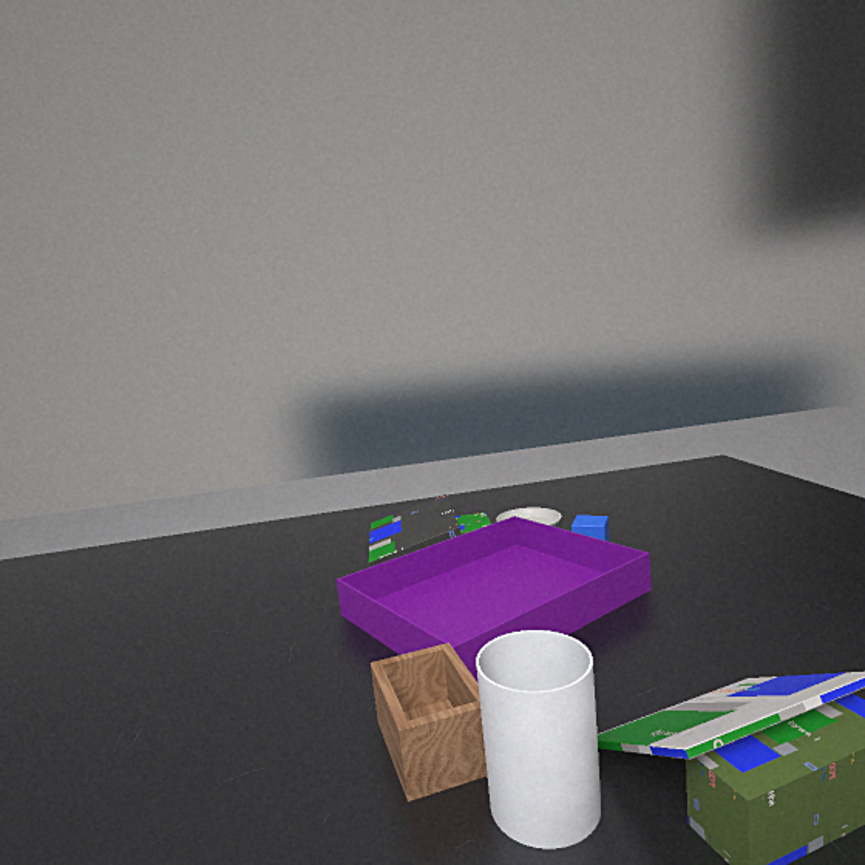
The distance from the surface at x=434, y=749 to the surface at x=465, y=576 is 12.5 inches.
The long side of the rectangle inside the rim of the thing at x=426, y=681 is 2.7 inches.
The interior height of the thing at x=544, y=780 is 3.4 inches.
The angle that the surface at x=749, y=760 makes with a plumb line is 90 deg.
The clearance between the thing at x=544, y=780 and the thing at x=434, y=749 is 0.2 inches.
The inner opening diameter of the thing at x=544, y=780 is 2.4 inches.
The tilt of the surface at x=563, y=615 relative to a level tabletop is 90 deg.
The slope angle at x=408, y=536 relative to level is 15 deg.
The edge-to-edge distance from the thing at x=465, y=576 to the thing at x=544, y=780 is 3.7 inches.
